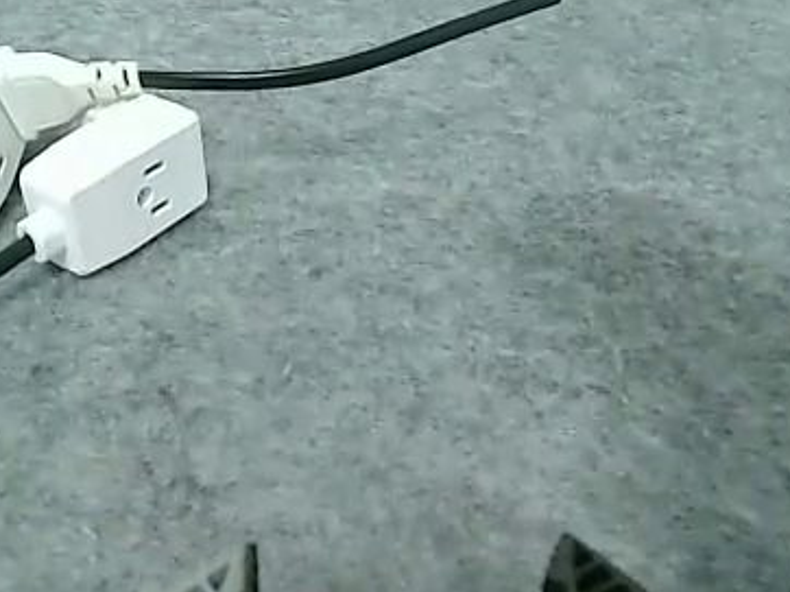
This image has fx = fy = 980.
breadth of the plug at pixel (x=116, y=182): 3 centimeters
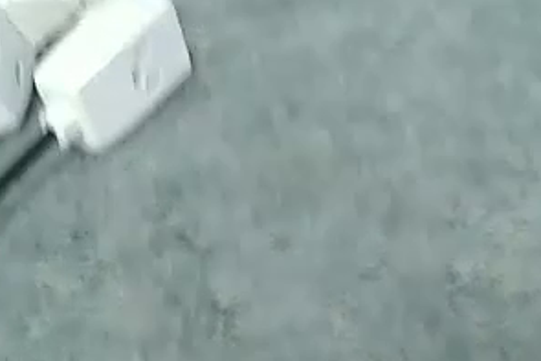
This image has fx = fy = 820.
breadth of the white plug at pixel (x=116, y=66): 3 centimeters
